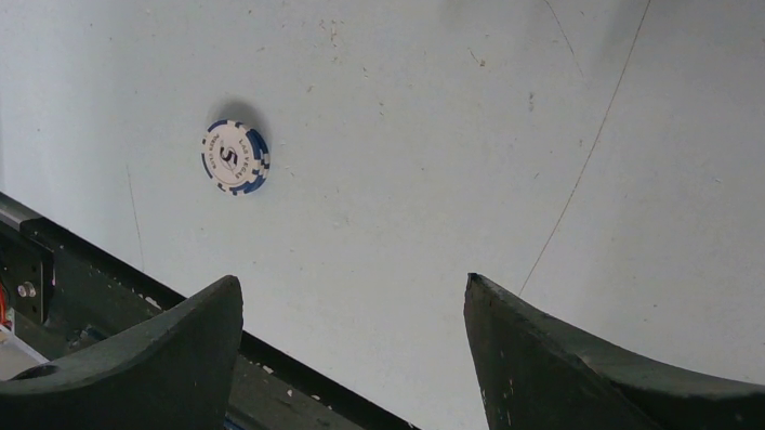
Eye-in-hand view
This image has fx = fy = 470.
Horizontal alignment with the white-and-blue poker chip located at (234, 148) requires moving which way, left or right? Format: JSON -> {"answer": "left"}
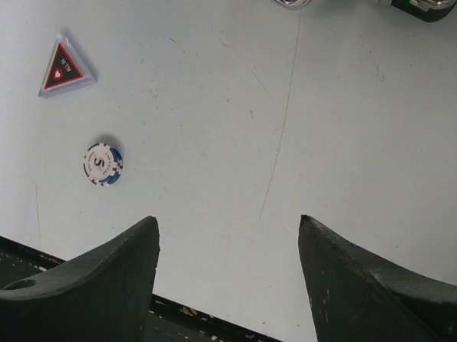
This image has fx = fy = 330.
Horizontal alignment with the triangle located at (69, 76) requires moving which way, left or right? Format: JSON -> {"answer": "left"}
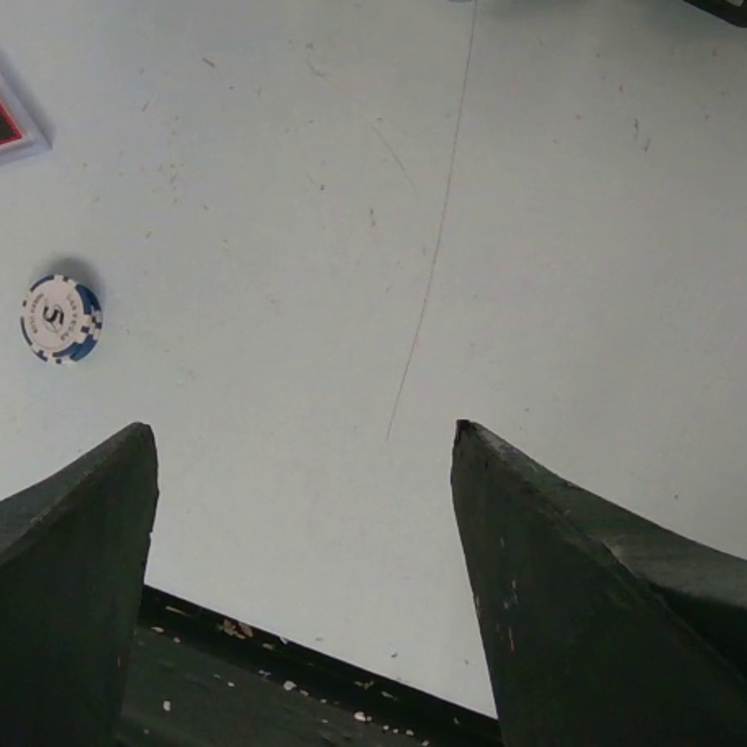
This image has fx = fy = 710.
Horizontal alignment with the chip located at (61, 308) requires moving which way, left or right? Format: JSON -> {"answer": "left"}
